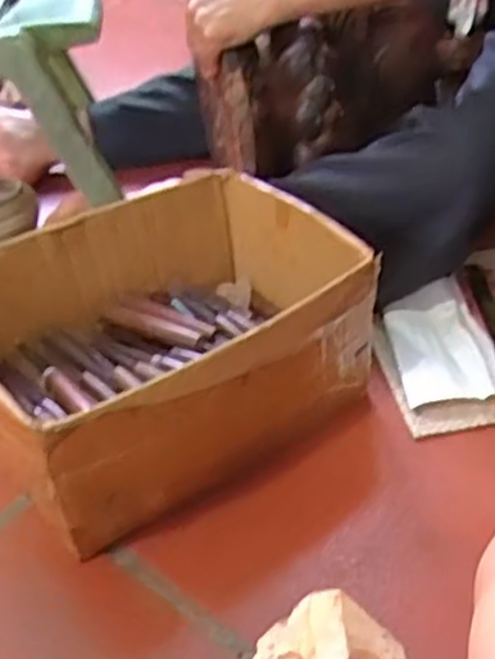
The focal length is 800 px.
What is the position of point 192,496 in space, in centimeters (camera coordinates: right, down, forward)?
(-4.6, 14.3, 67.2)

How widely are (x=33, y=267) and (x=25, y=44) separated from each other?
0.790 ft

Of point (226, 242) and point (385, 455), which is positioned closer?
point (385, 455)

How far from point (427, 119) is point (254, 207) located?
0.186 m

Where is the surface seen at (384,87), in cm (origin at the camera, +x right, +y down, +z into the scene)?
(18.5, -31.9, 113.0)

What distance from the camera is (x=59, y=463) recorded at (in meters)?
0.572

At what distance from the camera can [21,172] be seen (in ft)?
3.775

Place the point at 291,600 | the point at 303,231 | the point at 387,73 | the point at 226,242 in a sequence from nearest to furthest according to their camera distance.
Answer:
the point at 291,600 < the point at 303,231 < the point at 226,242 < the point at 387,73

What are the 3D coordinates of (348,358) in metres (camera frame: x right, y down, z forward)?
(0.091, 0.027, 0.723)

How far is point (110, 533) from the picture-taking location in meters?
0.640

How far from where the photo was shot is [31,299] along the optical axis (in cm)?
78.9

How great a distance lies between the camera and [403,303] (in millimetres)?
877

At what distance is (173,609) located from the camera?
60.2cm

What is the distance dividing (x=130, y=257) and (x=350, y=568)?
37.4cm

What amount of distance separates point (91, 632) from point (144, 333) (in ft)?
0.973

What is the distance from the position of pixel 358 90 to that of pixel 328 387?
0.551m

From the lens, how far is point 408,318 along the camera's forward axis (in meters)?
0.852

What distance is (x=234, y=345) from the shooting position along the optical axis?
605 mm

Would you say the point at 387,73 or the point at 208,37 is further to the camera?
the point at 387,73

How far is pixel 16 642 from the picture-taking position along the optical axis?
0.569 metres

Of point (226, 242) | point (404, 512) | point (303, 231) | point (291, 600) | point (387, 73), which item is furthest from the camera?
point (387, 73)

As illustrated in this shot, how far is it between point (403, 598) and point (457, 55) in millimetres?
767
